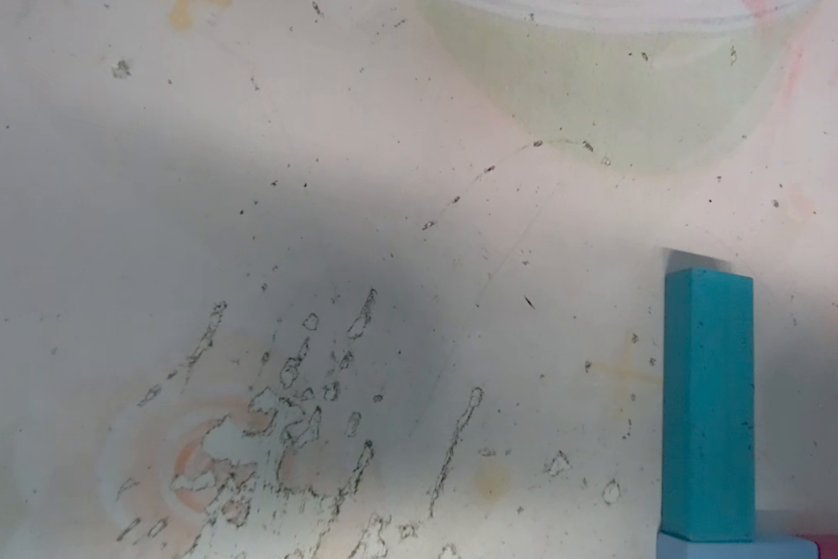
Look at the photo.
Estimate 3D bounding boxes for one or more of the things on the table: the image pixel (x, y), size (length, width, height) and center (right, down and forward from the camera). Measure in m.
- teal rectangular block: [708, 468], [0.086, 0.029, 0.016], [0.101, 0.041, 0.187] m

